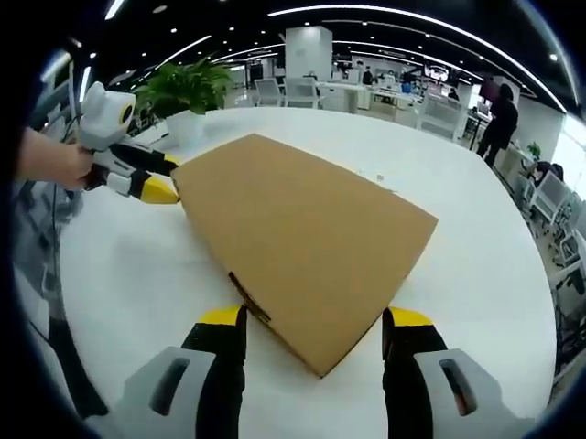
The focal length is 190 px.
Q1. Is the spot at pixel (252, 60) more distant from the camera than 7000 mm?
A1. no

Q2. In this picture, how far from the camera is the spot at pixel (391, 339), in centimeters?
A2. 7.2 cm

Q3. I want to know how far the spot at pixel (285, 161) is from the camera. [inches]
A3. 8.0 in

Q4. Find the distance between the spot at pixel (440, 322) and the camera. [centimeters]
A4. 15.9 cm

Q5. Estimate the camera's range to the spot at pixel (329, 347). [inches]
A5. 3.3 in

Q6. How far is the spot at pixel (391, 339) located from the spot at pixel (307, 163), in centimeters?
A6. 17.6 cm

